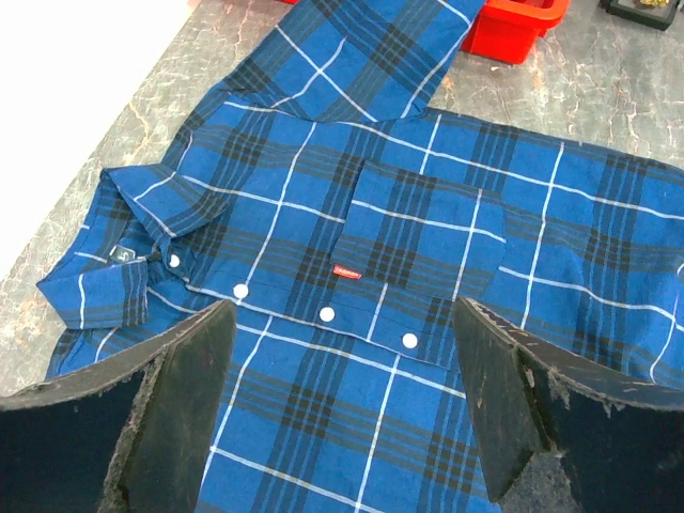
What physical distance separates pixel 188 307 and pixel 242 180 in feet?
0.46

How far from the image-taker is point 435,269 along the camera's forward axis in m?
0.39

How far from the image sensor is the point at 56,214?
1.428 ft

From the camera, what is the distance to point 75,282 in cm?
37.6

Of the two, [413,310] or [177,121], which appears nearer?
[413,310]

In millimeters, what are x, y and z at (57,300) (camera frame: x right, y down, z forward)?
(-264, 39, 376)

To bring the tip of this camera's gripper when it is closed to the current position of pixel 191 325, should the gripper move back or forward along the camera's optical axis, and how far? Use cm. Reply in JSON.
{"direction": "back", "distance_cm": 3.2}

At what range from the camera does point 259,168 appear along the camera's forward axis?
1.430ft

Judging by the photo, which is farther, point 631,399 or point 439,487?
point 439,487

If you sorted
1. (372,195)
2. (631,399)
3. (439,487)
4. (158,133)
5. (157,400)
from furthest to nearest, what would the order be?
(158,133)
(372,195)
(439,487)
(157,400)
(631,399)

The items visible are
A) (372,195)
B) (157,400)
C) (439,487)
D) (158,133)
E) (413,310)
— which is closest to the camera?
(157,400)

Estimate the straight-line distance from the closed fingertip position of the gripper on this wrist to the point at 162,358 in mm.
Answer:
69

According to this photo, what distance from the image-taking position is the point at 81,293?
37.3 cm

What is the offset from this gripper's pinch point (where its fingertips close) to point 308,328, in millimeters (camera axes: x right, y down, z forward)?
(-33, 44, 223)

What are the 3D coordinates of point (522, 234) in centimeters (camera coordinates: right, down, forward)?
(16.5, -2.2, 39.4)

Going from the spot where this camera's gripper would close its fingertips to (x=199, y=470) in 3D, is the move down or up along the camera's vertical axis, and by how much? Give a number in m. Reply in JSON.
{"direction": "down", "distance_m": 0.040}

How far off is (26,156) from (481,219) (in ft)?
1.51

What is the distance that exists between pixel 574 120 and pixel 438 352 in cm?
29.3

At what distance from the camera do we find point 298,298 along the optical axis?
0.38m

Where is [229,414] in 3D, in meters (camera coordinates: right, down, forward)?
(-0.097, 0.128, 0.342)

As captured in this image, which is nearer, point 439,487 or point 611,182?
point 439,487

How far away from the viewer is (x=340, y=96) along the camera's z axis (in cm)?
44.6

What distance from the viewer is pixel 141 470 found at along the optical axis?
0.08 m

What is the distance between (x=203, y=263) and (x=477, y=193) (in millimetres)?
274

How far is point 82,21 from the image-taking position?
1.408ft

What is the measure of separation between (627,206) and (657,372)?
155 millimetres

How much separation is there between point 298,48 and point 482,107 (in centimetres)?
21.0
